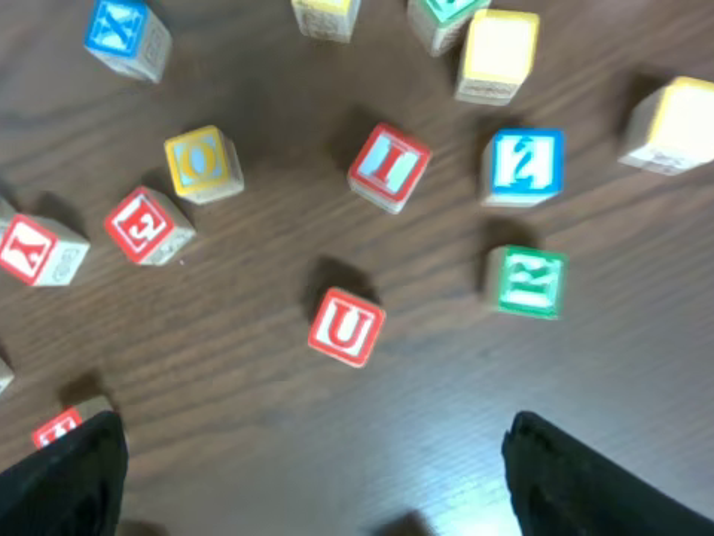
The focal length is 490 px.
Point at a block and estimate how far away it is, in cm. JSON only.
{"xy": [683, 125], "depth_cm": 21.7}
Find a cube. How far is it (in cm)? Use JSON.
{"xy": [127, 39], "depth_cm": 25.6}
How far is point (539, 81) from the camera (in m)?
0.256
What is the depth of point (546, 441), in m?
0.078
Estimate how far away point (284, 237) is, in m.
0.272
